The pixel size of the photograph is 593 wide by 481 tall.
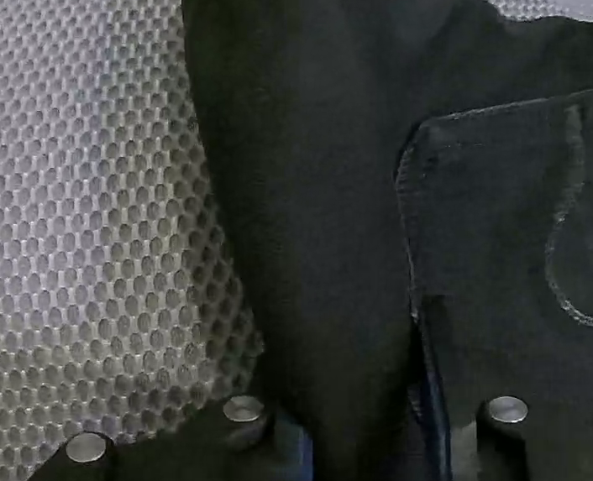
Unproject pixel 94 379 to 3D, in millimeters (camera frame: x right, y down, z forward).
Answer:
(-57, 40, 133)

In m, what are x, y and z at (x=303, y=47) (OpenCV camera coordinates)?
(0.001, -0.043, 0.110)

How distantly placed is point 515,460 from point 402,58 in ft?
0.355

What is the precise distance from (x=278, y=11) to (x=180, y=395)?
0.336ft

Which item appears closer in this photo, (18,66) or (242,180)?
(242,180)

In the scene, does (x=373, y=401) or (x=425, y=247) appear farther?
(x=425, y=247)

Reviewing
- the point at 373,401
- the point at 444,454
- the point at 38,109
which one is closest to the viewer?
the point at 444,454

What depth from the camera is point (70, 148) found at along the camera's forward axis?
0.150 m

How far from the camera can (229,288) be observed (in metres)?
0.146

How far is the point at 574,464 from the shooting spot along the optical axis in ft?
0.201

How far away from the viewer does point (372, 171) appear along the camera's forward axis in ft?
0.370

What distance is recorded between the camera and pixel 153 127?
15.7 centimetres

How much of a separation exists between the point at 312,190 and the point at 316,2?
0.155 feet

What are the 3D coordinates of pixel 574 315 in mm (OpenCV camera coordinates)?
(80, 24, 135)

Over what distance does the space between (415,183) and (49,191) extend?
0.355 feet

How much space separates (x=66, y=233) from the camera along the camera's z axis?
5.64 inches

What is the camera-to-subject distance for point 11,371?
129 mm

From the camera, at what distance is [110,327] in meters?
0.138

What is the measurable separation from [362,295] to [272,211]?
2.5 centimetres

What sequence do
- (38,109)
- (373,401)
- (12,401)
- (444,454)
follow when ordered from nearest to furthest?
(444,454)
(373,401)
(12,401)
(38,109)

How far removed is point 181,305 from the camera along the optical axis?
5.64 inches

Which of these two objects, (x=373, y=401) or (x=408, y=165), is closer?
(x=373, y=401)
